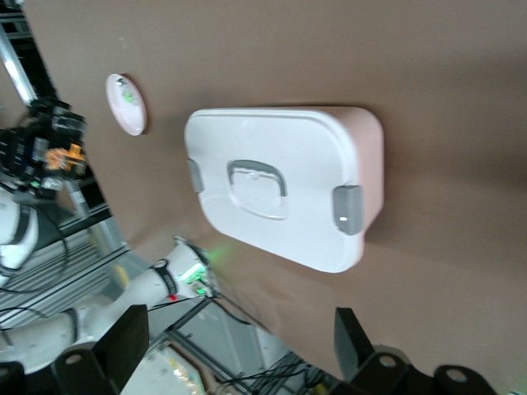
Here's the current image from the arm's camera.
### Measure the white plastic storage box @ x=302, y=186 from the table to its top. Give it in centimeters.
15.6

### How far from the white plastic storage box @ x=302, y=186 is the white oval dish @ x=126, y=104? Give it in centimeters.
75.4

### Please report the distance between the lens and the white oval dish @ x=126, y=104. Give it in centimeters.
95.5

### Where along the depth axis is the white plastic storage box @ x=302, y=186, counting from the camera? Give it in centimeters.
43.0

